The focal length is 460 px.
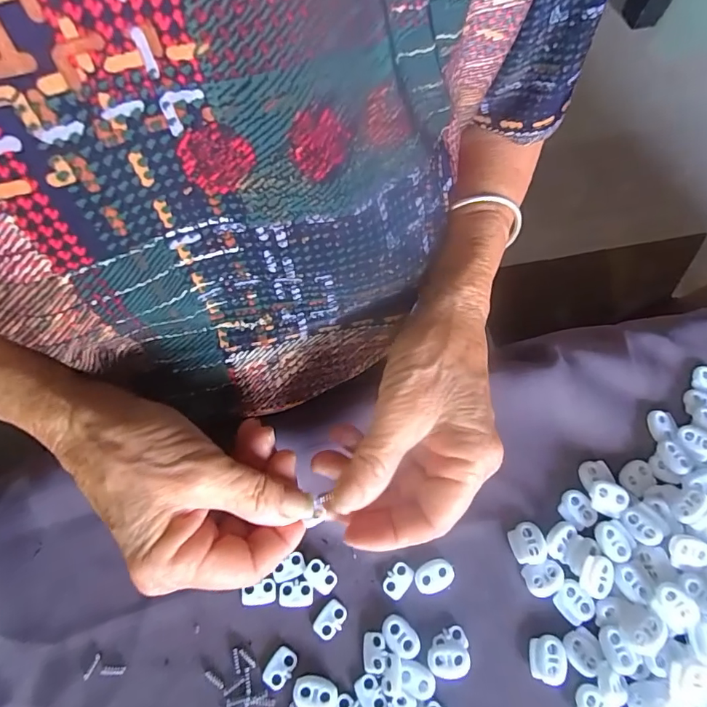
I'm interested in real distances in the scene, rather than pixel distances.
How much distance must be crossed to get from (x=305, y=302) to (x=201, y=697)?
0.209 m

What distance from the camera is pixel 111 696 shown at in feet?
0.777

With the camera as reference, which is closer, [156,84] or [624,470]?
[156,84]

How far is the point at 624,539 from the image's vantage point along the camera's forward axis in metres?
0.264

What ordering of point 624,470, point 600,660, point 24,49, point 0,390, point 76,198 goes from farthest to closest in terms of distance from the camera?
point 624,470 > point 600,660 > point 0,390 > point 76,198 > point 24,49

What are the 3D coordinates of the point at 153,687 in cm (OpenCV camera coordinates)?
(-10.3, 17.2, 24.0)

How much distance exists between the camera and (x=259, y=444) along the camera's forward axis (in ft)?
0.768

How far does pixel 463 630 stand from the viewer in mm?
252

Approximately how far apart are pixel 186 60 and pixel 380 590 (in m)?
0.259

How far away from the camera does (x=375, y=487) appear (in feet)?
0.712

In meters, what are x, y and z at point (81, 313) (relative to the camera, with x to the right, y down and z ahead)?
(-0.110, -0.016, 0.189)

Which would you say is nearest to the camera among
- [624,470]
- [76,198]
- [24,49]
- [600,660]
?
[24,49]

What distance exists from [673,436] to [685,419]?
1.8cm

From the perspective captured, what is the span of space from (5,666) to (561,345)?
0.368m

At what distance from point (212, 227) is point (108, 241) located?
3.8cm

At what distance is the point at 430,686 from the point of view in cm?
23.9

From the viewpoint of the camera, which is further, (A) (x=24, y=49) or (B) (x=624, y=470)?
(B) (x=624, y=470)

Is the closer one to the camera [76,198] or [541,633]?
[76,198]

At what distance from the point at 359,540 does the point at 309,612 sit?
6.9 cm

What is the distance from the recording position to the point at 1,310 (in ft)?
0.622

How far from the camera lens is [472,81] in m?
0.235

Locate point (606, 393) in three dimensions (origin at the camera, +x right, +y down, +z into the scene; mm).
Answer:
(167, 27, 303)

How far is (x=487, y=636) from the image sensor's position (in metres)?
0.251
